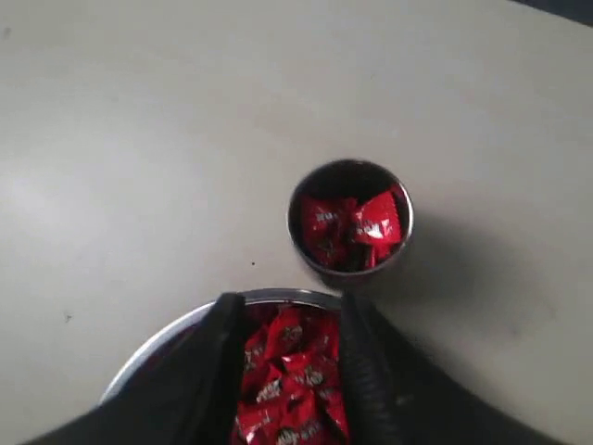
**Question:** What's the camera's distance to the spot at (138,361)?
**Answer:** The range from the camera to the spot at (138,361) is 10.7 inches.

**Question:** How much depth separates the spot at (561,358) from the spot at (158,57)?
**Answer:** Compared with the spot at (561,358), the spot at (158,57) is farther from the lens by 4.5 inches.

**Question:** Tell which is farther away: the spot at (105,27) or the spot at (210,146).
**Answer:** Between the spot at (105,27) and the spot at (210,146), the more distant from the lens is the spot at (105,27).

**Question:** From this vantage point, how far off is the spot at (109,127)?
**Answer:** The spot at (109,127) sits 14.7 inches from the camera.

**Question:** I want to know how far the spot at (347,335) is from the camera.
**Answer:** Looking through the camera, the spot at (347,335) is about 4.1 inches away.

